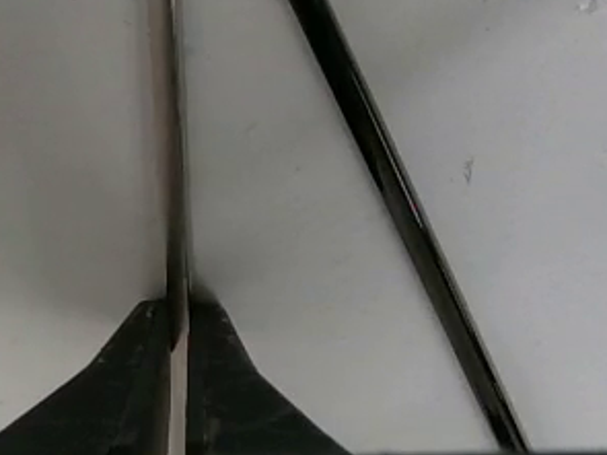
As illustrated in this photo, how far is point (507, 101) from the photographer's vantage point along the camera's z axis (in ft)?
0.360

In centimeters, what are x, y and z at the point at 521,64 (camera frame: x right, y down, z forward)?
(2.7, -2.1, 10.5)

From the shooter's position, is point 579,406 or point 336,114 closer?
point 336,114

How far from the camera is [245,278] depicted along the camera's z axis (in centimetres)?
13.9

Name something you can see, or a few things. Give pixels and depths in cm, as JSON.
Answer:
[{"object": "thin silver chopstick", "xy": [159, 38], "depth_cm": 10.3}]

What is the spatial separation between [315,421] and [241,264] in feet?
0.175

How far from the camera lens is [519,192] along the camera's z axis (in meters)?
0.122

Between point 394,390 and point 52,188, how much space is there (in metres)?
0.080

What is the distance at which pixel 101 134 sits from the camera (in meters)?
0.115

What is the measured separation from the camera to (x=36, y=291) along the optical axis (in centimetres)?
14.3

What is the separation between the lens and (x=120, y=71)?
10.7 centimetres

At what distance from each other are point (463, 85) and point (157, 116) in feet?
0.136

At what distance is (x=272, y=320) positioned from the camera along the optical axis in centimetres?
14.7

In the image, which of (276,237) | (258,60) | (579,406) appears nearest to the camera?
(258,60)

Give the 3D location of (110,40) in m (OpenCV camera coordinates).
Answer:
(-0.025, -0.024, 0.103)

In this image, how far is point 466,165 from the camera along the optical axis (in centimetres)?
11.8

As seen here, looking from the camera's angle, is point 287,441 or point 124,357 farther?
point 124,357

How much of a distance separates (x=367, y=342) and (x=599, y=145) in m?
0.057
